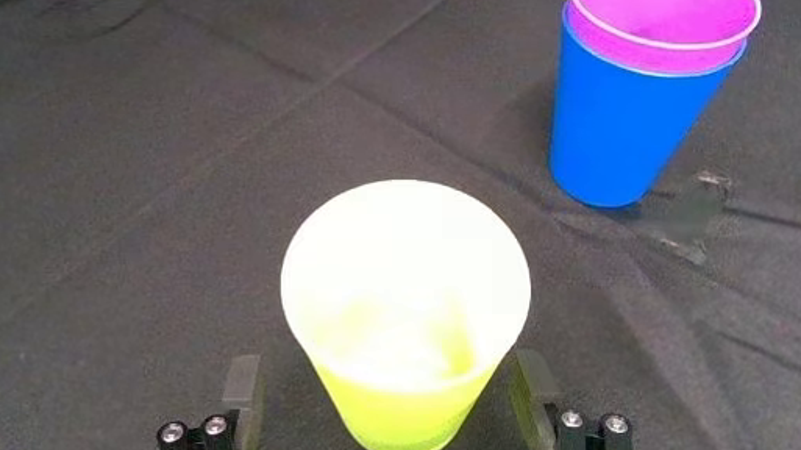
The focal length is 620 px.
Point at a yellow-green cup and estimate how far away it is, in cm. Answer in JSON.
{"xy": [406, 282], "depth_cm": 20.8}
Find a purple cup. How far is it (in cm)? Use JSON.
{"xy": [656, 11], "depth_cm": 25.0}
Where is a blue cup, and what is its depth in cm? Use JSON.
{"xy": [620, 117], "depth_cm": 22.8}
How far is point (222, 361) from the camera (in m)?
0.234
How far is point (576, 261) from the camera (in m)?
0.255
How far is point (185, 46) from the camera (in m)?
0.372
